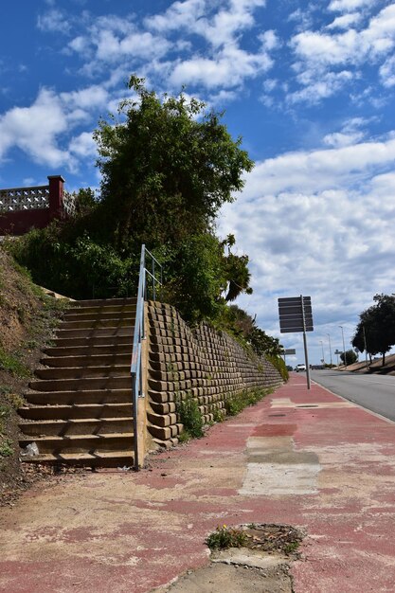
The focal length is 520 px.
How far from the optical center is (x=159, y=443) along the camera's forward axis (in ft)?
25.4

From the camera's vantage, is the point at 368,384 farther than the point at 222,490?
Yes

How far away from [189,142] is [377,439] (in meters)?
10.7

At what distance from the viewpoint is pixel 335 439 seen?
29.1ft

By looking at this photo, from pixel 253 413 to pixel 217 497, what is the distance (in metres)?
9.53

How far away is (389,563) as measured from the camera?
3.43 metres

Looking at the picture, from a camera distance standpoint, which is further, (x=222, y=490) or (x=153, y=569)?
(x=222, y=490)

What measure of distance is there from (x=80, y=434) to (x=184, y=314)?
6.10 meters

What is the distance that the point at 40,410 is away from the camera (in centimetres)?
725

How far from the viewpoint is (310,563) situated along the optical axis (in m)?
3.47

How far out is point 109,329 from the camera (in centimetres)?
965

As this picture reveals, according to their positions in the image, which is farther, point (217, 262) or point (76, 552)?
point (217, 262)

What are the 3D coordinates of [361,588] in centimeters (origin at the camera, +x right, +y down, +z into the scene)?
(99, 176, 310)

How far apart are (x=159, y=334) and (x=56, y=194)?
8.90 m

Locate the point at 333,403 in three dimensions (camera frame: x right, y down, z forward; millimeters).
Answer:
(4505, 3519, 17016)

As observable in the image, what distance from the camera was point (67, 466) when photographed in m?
6.39

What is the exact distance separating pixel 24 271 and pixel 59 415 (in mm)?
5436

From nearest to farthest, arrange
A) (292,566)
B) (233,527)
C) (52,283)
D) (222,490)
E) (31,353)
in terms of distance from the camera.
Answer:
(292,566) → (233,527) → (222,490) → (31,353) → (52,283)

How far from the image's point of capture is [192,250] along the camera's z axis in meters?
13.5

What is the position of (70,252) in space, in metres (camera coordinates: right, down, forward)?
(-3.38, -1.17, 13.72)

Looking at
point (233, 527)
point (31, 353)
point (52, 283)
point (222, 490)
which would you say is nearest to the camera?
point (233, 527)

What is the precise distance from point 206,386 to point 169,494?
6.93 meters

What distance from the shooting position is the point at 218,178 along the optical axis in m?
16.5
